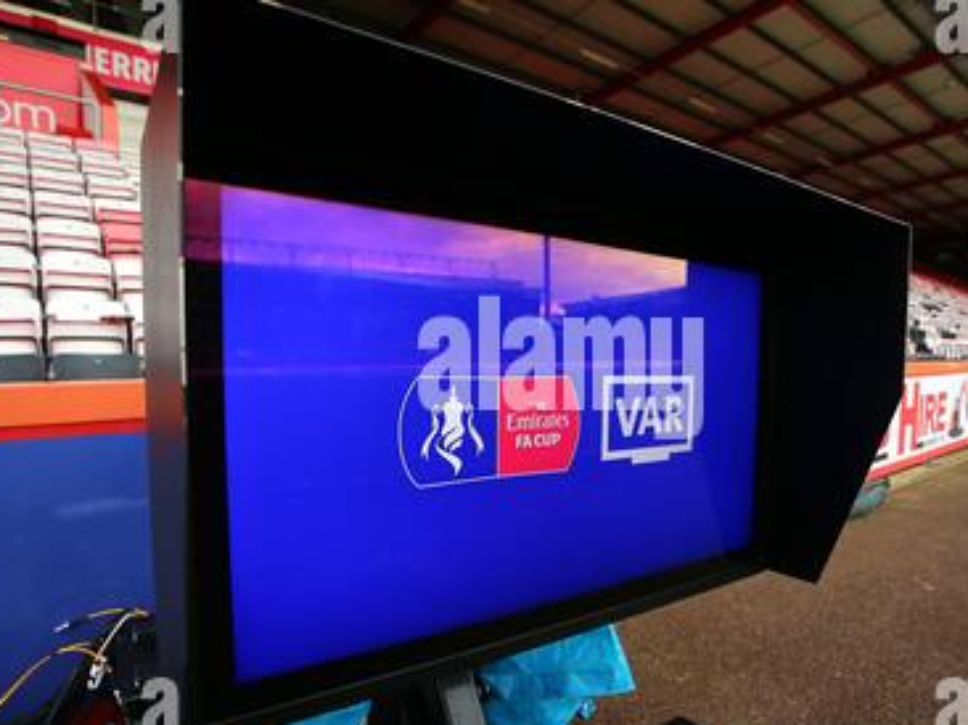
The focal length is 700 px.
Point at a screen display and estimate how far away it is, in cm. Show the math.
Position in the image: (461, 422)
Endpoints: (228, 427), (757, 411)
Apparent size = sqrt((757 - 228)^2 + (427 - 411)^2) = 529 px
Physical size ≈ 50.1 cm
Depth = focal length * physical size / apparent size = 700 * 50.1 / 529 = 66.3 cm
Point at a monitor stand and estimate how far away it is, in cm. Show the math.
Position in the image: (429, 715)
Endpoints: (368, 723), (480, 710)
Apparent size = sqrt((480 - 368)^2 + (723 - 710)^2) = 113 px
Physical size ≈ 11.5 cm
Depth = focal length * physical size / apparent size = 700 * 11.5 / 113 = 71.2 cm
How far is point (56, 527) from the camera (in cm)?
100.7
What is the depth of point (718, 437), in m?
0.846
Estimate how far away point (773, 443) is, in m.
0.897
